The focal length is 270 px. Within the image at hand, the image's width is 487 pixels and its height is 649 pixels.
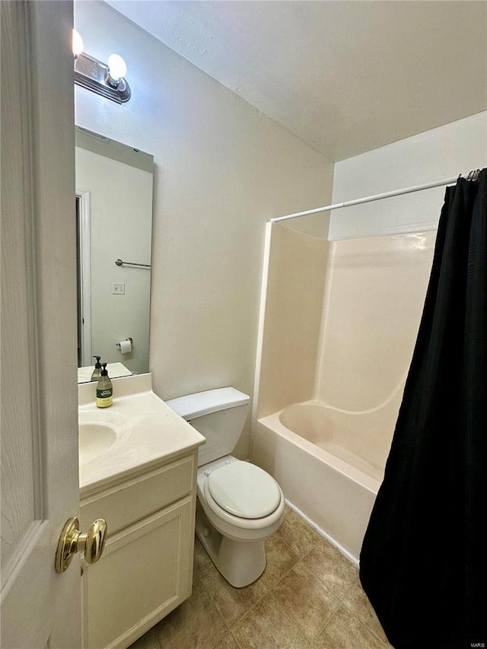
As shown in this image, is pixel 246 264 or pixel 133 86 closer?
pixel 133 86

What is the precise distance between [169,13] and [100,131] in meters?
0.57

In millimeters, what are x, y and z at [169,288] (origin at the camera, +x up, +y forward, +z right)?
(190, 1437, -394)

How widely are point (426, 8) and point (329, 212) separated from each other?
1275 mm

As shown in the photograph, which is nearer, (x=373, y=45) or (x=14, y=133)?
(x=14, y=133)

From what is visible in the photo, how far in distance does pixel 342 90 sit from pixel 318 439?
7.77 feet

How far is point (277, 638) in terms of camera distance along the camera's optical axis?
1.10m

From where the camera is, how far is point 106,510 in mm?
816

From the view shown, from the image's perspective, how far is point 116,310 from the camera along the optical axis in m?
1.29

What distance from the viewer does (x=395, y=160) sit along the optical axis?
6.27 feet

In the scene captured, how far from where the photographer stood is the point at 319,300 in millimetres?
2281

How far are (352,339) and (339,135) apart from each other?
4.82ft

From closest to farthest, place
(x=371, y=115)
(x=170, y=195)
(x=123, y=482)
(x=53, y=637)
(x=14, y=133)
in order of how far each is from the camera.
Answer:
(x=14, y=133) → (x=53, y=637) → (x=123, y=482) → (x=170, y=195) → (x=371, y=115)

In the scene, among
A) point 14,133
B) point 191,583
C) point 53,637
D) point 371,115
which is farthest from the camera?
point 371,115

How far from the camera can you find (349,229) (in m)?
2.20

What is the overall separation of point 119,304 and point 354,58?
1642 mm

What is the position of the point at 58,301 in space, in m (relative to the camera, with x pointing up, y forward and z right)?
(0.03, 0.39, -0.27)

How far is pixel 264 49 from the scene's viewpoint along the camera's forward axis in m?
1.28

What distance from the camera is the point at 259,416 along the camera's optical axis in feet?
6.42

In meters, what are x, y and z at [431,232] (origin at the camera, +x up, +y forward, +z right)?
(0.60, 1.75, 1.21)

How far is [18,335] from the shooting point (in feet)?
0.98

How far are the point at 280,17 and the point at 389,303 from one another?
1.66 m

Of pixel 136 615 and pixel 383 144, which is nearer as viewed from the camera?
pixel 136 615
